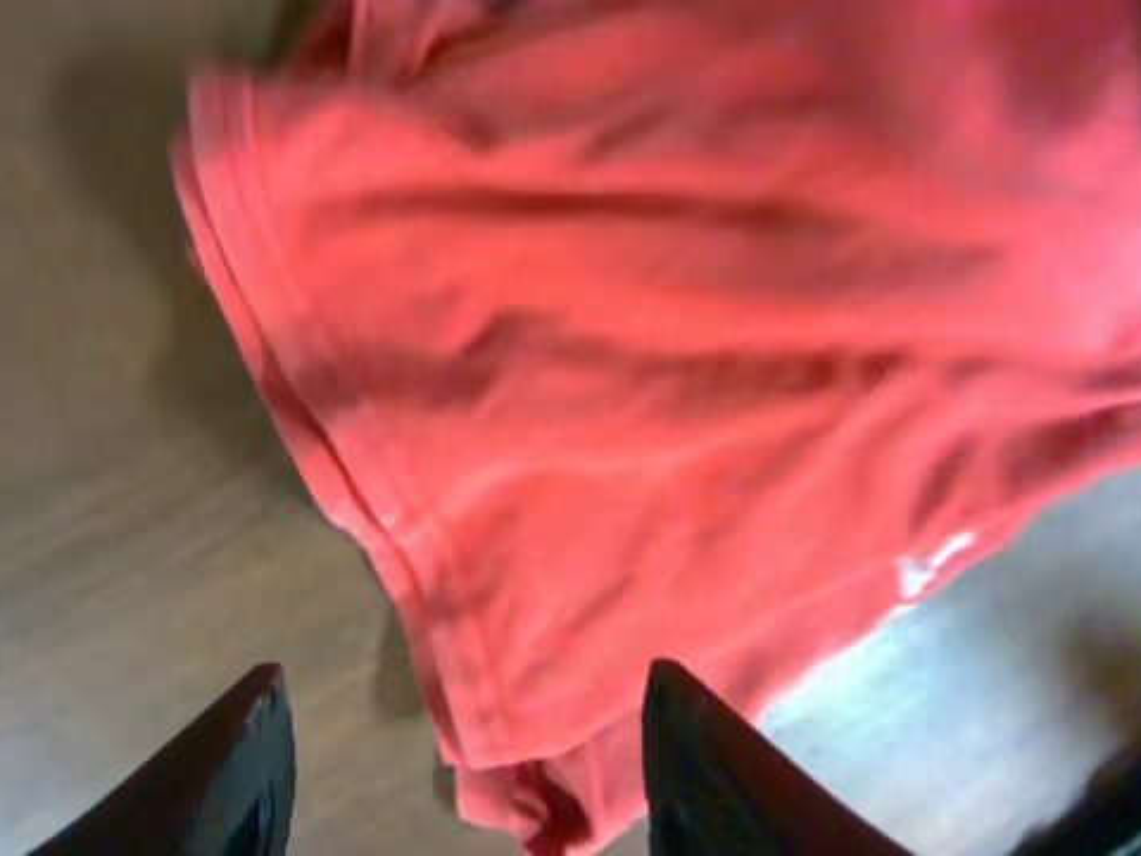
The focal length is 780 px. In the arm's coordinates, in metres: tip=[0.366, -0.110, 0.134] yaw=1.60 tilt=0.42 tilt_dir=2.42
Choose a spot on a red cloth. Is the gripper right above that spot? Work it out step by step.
Red cloth: pixel (690, 272)
Spot straight below the gripper: (337, 481)
Offset right in the picture ≈ 0.110 m
Offset up in the picture ≈ 0.060 m
Picture right, in the arm's axes = (cos(yaw), sin(yaw)) = (cos(1.60), sin(1.60)) = (-0.029, 1.000)
Picture up, in the arm's axes = (-sin(yaw), cos(yaw)) = (-1.000, -0.029)
Move = offset right * picture right + offset up * picture up = 0.110 * (-0.029, 1.000) + 0.060 * (-1.000, -0.029) = (-0.063, 0.108) m
New position = tip + move = (0.366, -0.110) + (-0.063, 0.108) = (0.303, -0.002) m
Distance to move = sqrt((-0.063)^2 + 0.108^2) = 0.125 m
Lined up (within 0.02 m)? 0.125 >= 0.02, so no
